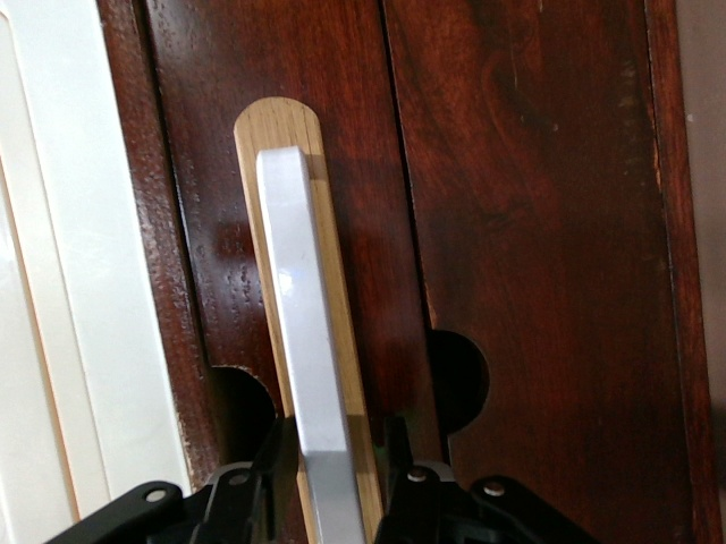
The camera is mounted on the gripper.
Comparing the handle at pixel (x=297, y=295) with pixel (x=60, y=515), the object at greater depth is pixel (x=60, y=515).
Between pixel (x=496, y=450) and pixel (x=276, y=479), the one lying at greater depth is pixel (x=496, y=450).
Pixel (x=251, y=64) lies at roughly 14.7 centimetres from the camera.
